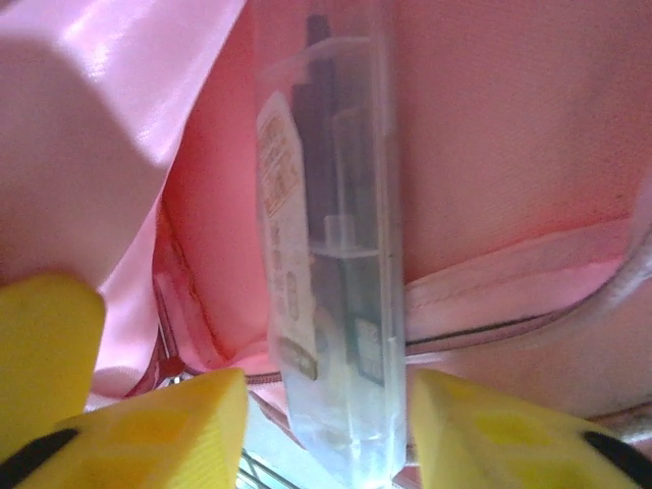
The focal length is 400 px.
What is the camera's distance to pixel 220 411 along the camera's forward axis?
7.3 centimetres

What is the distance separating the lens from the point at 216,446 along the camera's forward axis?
0.068m

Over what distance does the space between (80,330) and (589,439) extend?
0.302 feet

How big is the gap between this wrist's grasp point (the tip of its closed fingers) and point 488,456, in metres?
0.043

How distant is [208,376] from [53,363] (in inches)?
1.13

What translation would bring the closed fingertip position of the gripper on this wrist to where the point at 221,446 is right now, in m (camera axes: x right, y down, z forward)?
(-0.020, 0.002, -0.023)

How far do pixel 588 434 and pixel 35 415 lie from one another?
9.2 centimetres

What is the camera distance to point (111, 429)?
6.4 cm

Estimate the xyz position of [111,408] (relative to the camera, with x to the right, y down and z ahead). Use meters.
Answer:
(-0.038, 0.029, 0.071)

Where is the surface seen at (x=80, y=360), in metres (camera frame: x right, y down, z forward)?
(-0.048, 0.023, 0.078)

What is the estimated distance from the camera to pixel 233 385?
0.273 feet

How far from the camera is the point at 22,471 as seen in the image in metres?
0.055

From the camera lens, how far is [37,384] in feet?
0.229

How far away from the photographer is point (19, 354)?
0.221 feet

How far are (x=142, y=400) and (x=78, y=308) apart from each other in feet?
0.074

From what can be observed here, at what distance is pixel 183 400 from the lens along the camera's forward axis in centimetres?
7.4

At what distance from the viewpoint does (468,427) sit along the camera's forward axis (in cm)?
6.7

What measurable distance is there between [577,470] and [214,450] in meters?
0.055

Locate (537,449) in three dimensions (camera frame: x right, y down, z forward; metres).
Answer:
(0.032, 0.031, 0.060)

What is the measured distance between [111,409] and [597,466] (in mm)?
78

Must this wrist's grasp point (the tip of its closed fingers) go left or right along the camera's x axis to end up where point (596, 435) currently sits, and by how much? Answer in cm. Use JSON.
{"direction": "right", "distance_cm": 4.2}
